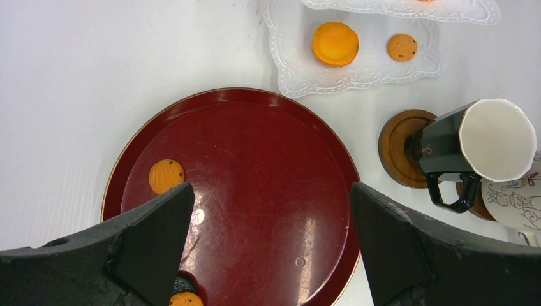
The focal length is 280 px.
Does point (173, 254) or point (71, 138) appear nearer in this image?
point (173, 254)

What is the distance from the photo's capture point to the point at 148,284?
9.5 centimetres

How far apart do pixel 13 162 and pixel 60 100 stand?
0.286 ft

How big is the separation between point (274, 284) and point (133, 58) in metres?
0.33

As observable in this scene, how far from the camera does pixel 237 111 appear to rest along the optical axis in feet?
1.16

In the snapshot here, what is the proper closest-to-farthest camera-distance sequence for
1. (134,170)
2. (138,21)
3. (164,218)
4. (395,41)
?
(164,218)
(134,170)
(138,21)
(395,41)

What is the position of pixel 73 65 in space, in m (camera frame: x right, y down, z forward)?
(-0.251, -0.110, 0.339)

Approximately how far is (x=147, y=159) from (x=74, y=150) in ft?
0.28

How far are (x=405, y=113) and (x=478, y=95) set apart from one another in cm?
13.1

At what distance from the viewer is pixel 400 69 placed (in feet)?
1.27

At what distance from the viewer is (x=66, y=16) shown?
1.137 ft

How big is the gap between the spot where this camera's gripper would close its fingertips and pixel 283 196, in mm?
202

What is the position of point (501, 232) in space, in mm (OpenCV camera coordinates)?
(317, 110, 382)

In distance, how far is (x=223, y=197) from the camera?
33.8 cm

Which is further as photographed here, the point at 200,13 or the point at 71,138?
the point at 200,13

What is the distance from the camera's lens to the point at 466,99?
0.40 metres

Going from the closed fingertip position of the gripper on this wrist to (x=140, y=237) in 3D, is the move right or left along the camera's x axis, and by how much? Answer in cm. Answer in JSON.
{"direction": "left", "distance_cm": 4.2}

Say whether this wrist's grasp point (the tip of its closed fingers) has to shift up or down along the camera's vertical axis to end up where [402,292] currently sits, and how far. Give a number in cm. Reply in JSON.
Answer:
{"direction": "down", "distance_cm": 2.7}

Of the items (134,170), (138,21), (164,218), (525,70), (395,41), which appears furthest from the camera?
(525,70)

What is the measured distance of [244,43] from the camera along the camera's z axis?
372 mm

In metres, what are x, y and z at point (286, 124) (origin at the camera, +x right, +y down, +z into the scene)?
(0.015, -0.038, 0.360)

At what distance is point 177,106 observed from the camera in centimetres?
32.9

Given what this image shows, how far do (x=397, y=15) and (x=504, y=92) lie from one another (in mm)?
285

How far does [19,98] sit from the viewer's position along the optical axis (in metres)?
0.33

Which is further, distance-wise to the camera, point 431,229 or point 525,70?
point 525,70

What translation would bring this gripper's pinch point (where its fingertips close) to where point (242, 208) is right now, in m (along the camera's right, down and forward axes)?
(-0.037, 0.048, 0.190)

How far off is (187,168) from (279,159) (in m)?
0.12
